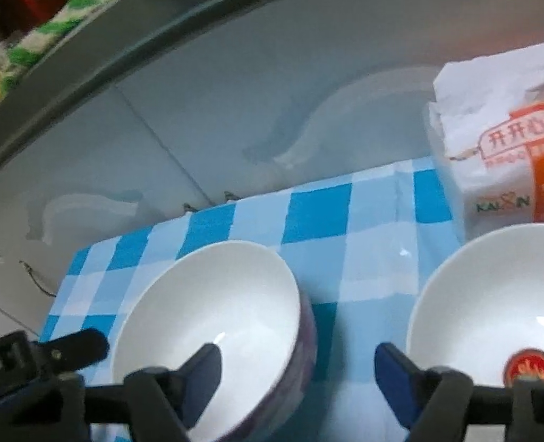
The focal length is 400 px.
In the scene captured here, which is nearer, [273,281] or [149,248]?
[273,281]

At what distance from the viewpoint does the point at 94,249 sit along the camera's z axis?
1.505 ft

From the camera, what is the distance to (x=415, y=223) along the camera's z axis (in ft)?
0.856

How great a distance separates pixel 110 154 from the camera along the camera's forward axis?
0.366 m

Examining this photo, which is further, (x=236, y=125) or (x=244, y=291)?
(x=236, y=125)

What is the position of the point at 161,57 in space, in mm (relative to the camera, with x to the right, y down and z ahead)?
(-84, -124, 274)

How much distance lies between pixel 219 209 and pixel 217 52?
0.157 m

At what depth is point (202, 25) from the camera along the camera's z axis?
248 millimetres

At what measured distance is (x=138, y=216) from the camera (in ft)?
1.419

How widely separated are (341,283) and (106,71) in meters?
0.239

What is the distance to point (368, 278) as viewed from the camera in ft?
0.821

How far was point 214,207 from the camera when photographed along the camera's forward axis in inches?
15.15

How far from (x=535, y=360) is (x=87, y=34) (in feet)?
1.134

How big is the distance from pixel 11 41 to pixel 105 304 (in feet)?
1.945

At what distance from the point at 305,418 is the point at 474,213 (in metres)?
0.149

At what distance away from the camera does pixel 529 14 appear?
0.191 metres

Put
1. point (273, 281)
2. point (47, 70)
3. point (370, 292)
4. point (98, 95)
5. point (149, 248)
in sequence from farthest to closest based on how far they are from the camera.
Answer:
point (149, 248) → point (98, 95) → point (47, 70) → point (370, 292) → point (273, 281)

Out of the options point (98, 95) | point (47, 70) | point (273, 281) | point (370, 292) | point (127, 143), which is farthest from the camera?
point (127, 143)

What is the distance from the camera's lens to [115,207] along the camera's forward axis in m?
0.429

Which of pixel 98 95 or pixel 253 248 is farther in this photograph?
pixel 98 95

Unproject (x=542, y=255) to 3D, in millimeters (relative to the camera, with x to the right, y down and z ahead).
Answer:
(126, 14, 154)

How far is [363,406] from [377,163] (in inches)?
7.68

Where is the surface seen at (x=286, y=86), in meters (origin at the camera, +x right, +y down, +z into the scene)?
(0.009, -0.100, 0.282)
